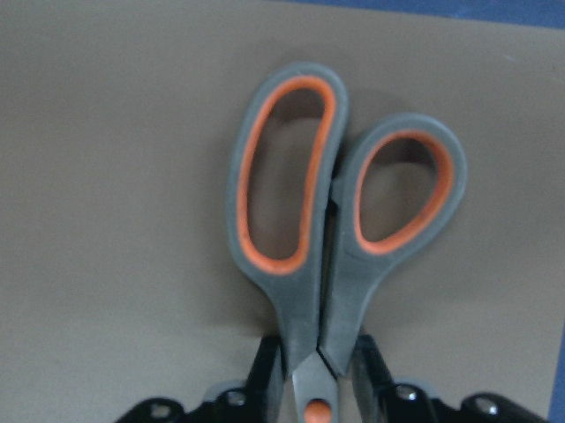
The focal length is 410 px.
distance from camera to the spot at pixel (131,345) (cm) = 14.8
straight-line distance the spot at pixel (131,287) to the spot at pixel (408,24) (cm) = 13.3
depth to the spot at pixel (368,122) (cm) = 14.3
